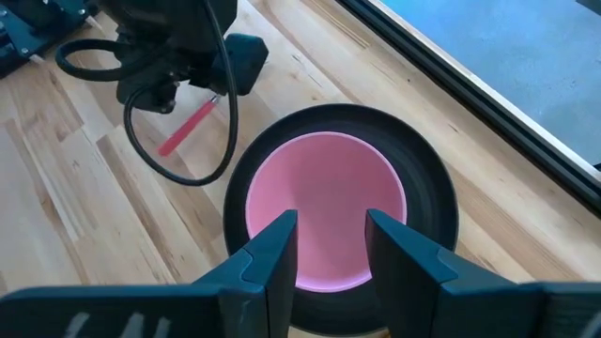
Compare the depth of the surface at (133, 31) and the surface at (522, 75); which is closer to the camera?
the surface at (133, 31)
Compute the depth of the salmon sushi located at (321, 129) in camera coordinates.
not found
Check whether the bowl located at (323, 203) lies at a greater depth than the surface at (328, 85).
no
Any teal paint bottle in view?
no
